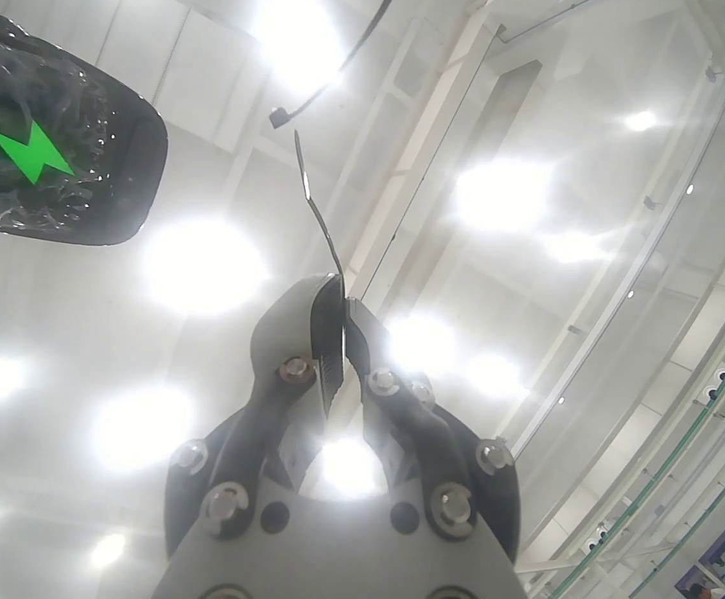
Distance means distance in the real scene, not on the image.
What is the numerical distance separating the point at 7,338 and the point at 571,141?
7043mm

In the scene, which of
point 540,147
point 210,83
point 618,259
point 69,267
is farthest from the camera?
point 540,147

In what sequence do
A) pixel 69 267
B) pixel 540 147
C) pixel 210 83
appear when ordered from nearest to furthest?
pixel 69 267
pixel 210 83
pixel 540 147

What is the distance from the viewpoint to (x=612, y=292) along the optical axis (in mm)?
3603

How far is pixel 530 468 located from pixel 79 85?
523.2 cm

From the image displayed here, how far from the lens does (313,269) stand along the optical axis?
14.933ft

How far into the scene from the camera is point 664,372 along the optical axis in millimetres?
4136

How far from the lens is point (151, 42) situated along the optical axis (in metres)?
3.03

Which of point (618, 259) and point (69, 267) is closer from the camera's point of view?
point (69, 267)

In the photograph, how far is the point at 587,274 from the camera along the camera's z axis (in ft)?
12.49

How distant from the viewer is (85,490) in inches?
140.59

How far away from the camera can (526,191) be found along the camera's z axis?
417.6 cm

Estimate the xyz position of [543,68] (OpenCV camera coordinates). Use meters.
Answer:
(2.518, -3.202, 4.218)

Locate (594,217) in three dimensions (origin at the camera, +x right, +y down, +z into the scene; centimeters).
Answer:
(287.8, -101.5, 386.1)

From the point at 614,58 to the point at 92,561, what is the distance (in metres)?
9.52

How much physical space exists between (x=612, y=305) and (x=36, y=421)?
22.321 feet

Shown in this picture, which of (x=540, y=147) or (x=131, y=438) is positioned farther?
(x=540, y=147)

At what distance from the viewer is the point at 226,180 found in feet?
11.64

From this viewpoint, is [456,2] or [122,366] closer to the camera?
[122,366]

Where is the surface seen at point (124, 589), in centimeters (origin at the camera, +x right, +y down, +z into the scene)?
(-319.8, 390.4, 355.6)

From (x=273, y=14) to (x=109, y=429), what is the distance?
5409 millimetres

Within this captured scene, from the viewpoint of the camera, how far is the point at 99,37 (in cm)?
286.8

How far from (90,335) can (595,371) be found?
6.11m
